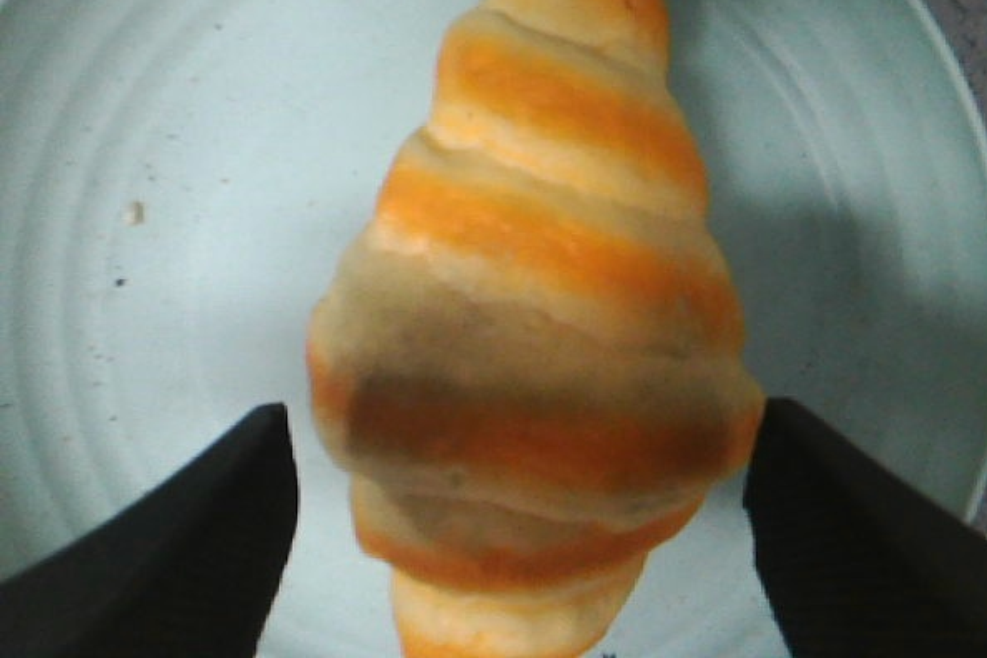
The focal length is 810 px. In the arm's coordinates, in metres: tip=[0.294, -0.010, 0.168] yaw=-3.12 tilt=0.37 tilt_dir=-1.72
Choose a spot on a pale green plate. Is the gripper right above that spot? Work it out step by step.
Pale green plate: pixel (223, 25)
Spot straight below the gripper: (542, 463)
Gap right in the picture ≈ -0.056 m
Gap up in the picture ≈ 0.075 m
Picture right, in the arm's axes = (cos(yaw), sin(yaw)) = (cos(-3.12), sin(-3.12)) = (-1.000, -0.022)
Picture up, in the arm's axes = (-sin(yaw), cos(yaw)) = (0.022, -1.000)
Move = gap right × picture right + gap up × picture up = -0.056 × (-1.000, -0.022) + 0.075 × (0.022, -1.000) = (0.058, -0.074) m
Target = tip + move = (0.294, -0.010) + (0.058, -0.074) = (0.352, -0.084) m
Length of the move = √(0.058² + (-0.074)²) = 0.094 m
Lined up (within 0.02 m)? 0.094 ≥ 0.02, so no
